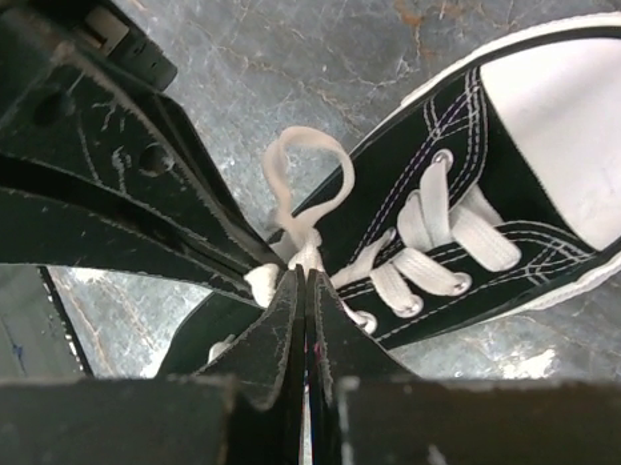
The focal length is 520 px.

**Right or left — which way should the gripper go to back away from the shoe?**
Left

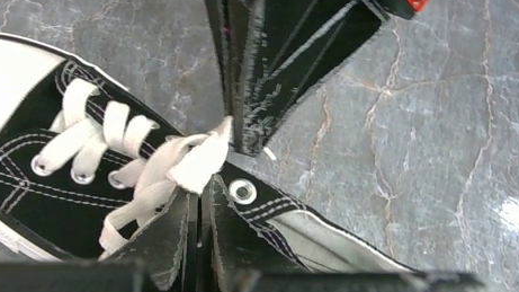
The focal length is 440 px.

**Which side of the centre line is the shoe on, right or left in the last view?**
Left

